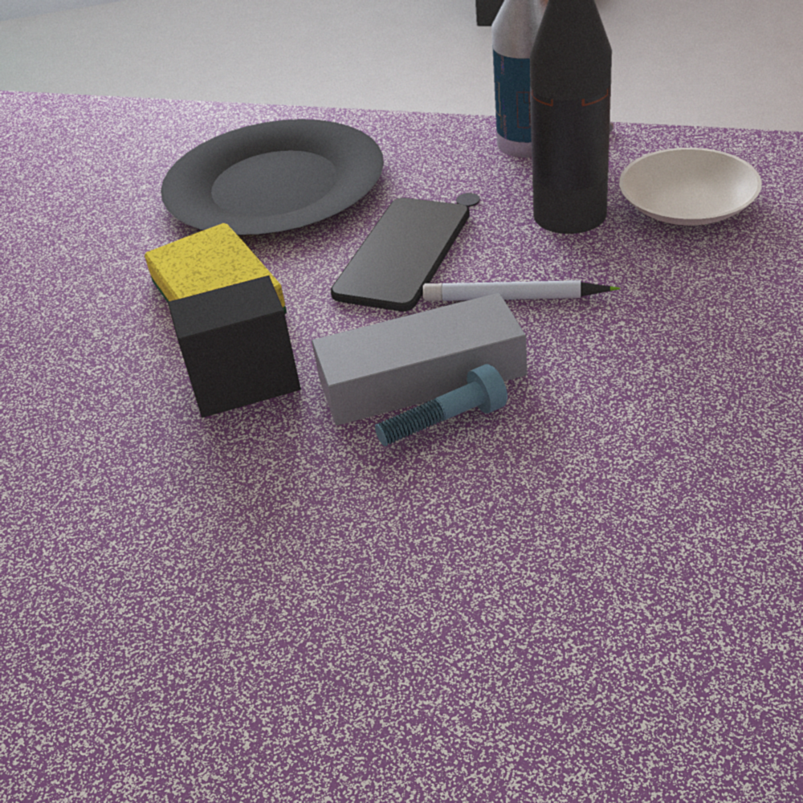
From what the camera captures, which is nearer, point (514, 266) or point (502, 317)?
point (502, 317)

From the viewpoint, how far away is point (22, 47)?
3684 millimetres

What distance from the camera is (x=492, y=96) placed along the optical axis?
3048mm

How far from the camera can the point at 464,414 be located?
704 mm

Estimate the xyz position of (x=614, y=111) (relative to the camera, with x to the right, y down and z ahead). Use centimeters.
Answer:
(58.4, -79.6, 291.0)

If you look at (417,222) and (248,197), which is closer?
(417,222)

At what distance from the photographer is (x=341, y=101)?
3123mm

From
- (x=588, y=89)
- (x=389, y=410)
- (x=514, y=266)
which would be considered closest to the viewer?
(x=389, y=410)

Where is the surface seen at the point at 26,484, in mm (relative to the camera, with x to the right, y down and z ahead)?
(-246, 55, 697)

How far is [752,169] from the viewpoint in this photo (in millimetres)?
854

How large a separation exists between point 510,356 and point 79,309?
1.165ft

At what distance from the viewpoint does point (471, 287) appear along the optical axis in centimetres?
78.9

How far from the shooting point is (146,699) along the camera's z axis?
1.849ft

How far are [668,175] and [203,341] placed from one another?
43.1 cm

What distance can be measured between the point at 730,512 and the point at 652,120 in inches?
95.57

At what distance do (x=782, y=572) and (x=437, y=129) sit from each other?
57.6cm

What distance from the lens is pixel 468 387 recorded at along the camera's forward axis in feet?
2.26
